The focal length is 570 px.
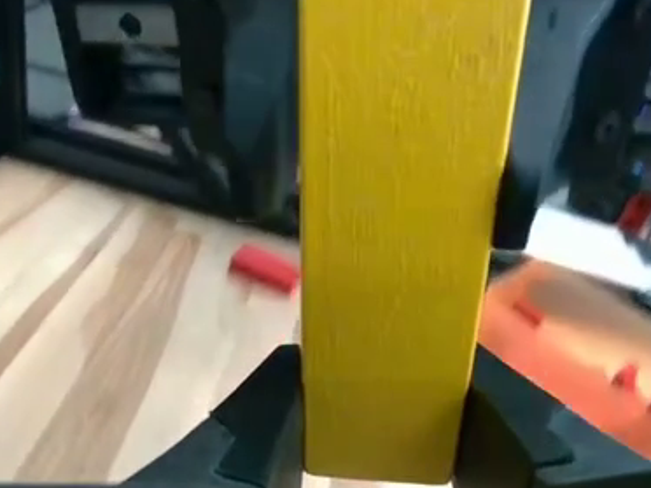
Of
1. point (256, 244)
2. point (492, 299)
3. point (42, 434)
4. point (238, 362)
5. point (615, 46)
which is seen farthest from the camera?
point (256, 244)

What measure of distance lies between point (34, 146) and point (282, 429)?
1.891 ft

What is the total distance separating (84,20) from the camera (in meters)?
0.15

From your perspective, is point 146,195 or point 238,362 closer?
point 238,362

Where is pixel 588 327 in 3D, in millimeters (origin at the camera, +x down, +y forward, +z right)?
(79, 533, 244)

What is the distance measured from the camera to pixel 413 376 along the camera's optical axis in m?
0.09

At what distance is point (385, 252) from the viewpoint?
80 mm

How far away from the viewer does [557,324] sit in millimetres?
539

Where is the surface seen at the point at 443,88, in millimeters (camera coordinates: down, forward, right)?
(-19, 72, 14)

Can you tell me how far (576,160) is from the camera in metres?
0.14

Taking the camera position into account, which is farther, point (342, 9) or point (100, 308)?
point (100, 308)

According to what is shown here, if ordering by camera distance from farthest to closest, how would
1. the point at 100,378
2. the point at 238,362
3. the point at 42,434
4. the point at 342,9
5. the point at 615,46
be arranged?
the point at 238,362 > the point at 100,378 > the point at 42,434 > the point at 615,46 > the point at 342,9

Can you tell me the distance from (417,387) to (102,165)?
1.780ft

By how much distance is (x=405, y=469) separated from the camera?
3.62 inches

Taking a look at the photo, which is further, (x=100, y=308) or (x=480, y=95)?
(x=100, y=308)

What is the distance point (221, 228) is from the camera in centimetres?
55.9

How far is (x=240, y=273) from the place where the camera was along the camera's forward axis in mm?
505

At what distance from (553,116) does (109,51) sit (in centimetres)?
12.5

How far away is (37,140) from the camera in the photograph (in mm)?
567

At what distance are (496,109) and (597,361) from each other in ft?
1.71

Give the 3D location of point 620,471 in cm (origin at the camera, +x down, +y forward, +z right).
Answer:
(2.4, 6.1, 3.2)

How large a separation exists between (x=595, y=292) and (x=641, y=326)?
4.6 cm

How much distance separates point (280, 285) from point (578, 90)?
1.272 ft
